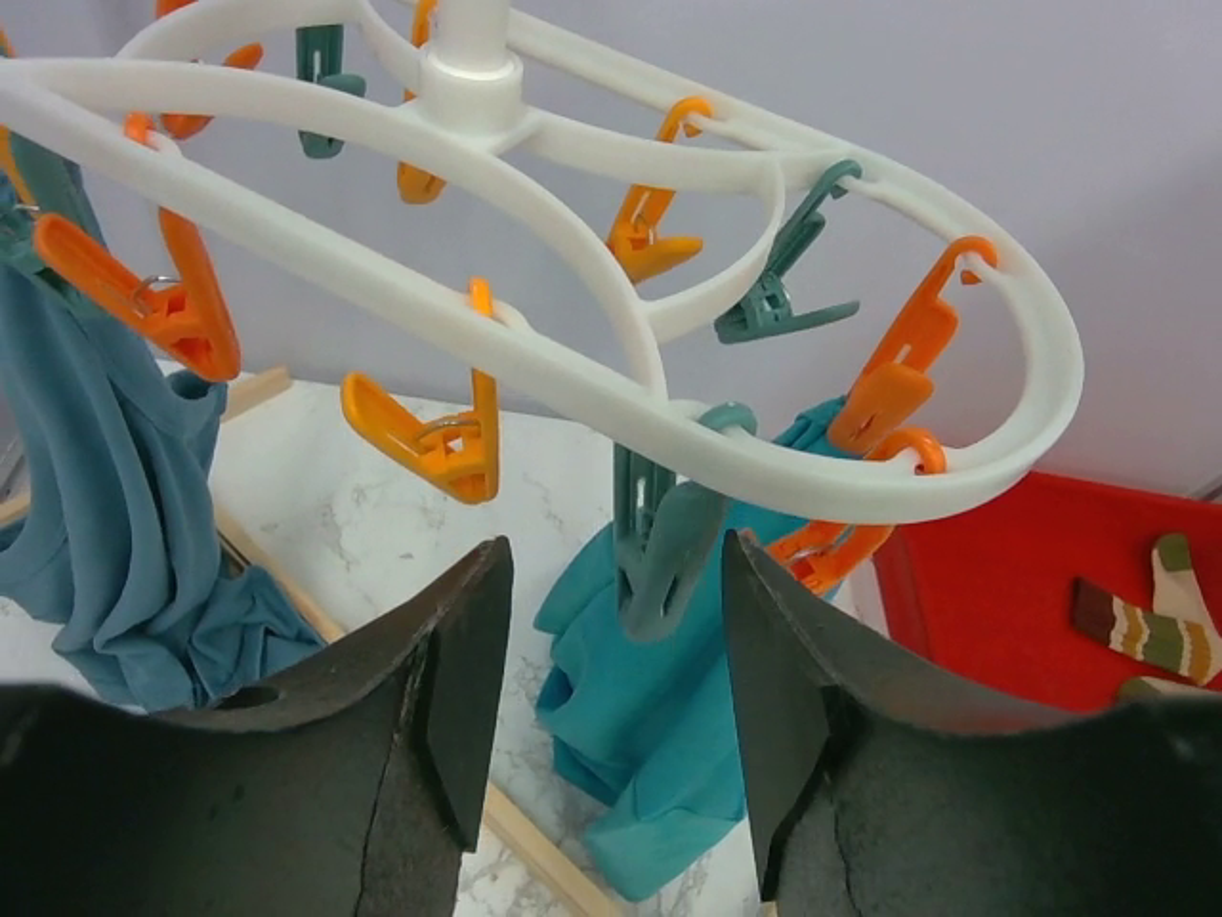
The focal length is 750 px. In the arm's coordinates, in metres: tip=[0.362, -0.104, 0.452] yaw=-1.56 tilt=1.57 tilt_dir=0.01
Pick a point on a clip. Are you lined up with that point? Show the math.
Clip: at (669, 526)
Where the gripper would land, going straight down: (447, 915)
Error right in the picture ≈ 0.011 m
Error up in the picture ≈ 0.006 m
Picture right, in the arm's axes = (cos(yaw), sin(yaw)) = (cos(-1.56), sin(-1.56)) = (0.011, -1.000)
Picture up, in the arm's axes = (-sin(yaw), cos(yaw)) = (1.000, 0.011)
Move = error right × picture right + error up × picture up = 0.011 × (0.011, -1.000) + 0.006 × (1.000, 0.011) = (0.006, -0.011) m
New position = tip + move = (0.362, -0.104) + (0.006, -0.011) = (0.368, -0.115) m
Length of the move = √(0.006² + (-0.011)²) = 0.013 m
Lined up (within 0.02 m)? 0.013 < 0.02, so yes
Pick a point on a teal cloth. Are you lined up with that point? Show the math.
Teal cloth: at (638, 715)
Where the gripper would land, going straight down: (447, 915)
Error right in the picture ≈ 0.070 m
Error up in the picture ≈ 0.058 m
Picture right, in the arm's axes = (cos(yaw), sin(yaw)) = (cos(-1.56), sin(-1.56)) = (0.011, -1.000)
Picture up, in the arm's axes = (-sin(yaw), cos(yaw)) = (1.000, 0.011)
Move = error right × picture right + error up × picture up = 0.070 × (0.011, -1.000) + 0.058 × (1.000, 0.011) = (0.059, -0.069) m
New position = tip + move = (0.362, -0.104) + (0.059, -0.069) = (0.421, -0.173) m
Length of the move = √(0.059² + (-0.069)²) = 0.091 m
Lined up (within 0.02 m)? 0.091 ≥ 0.02, so no
